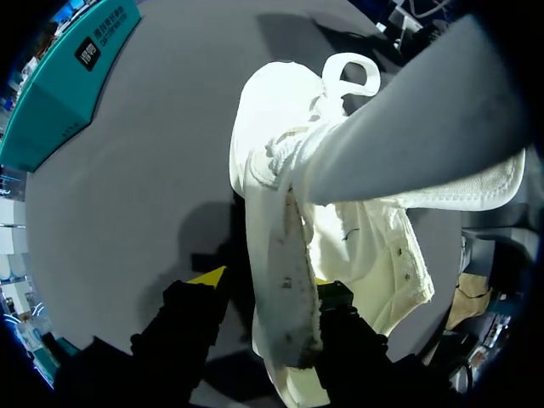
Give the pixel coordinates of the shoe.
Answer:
[357,230]

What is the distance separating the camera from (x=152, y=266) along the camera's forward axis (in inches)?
5.72

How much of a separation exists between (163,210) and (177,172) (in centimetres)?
3.8

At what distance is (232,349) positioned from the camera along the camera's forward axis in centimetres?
14.4

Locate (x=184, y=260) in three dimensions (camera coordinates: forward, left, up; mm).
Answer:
(149, 77, -53)

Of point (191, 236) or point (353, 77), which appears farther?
point (353, 77)

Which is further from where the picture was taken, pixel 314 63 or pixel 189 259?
pixel 314 63

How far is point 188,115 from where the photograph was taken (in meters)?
0.161

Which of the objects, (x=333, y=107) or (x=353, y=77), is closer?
(x=333, y=107)

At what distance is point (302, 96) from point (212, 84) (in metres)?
0.101

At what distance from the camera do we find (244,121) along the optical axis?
15.4 cm

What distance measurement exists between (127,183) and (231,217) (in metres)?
0.122

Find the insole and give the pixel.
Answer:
(408, 127)

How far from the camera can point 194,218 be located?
6.05 inches

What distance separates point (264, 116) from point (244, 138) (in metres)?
0.030

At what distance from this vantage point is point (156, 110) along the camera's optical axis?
0.159m

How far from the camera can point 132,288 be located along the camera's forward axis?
0.459 feet

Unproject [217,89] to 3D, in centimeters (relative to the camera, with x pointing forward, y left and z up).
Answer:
(16.6, 5.5, 12.7)

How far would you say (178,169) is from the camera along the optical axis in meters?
0.156
